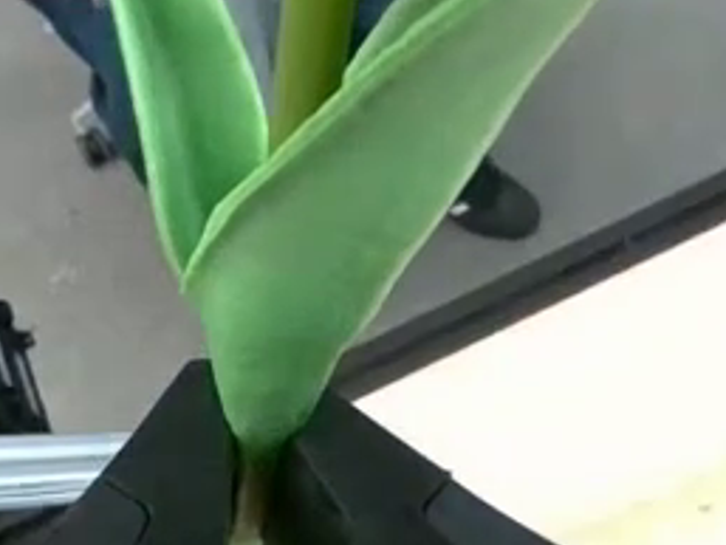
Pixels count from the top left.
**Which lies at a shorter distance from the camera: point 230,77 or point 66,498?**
point 230,77

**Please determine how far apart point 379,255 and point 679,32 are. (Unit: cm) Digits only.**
170.4

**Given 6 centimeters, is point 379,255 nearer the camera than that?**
Nope

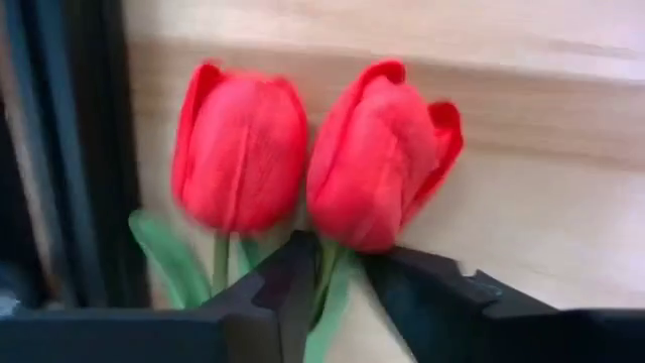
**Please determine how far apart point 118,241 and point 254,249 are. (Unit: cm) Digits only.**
4.4

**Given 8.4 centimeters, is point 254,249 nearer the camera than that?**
Nope

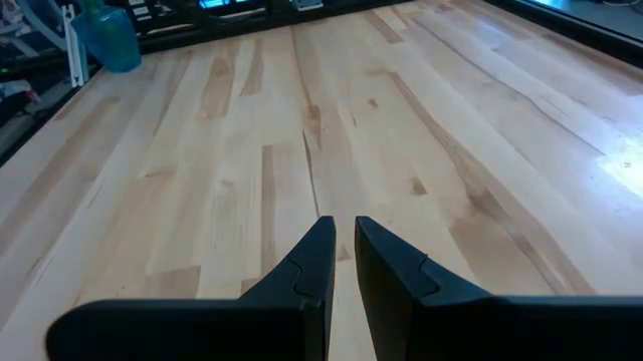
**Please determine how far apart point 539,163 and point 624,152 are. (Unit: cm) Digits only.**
7.5

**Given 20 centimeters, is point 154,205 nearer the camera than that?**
Nope

